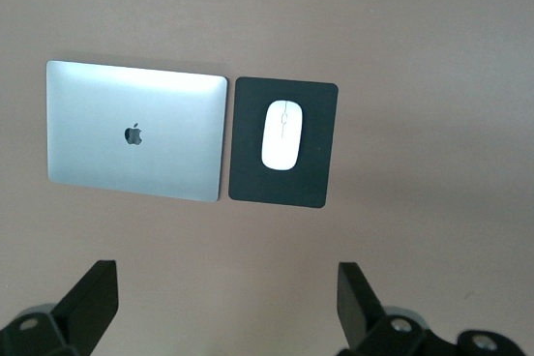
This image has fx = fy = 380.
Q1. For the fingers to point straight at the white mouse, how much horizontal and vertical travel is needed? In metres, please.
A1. About 0.061m to the right and 0.053m up.

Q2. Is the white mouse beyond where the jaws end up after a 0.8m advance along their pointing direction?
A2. no

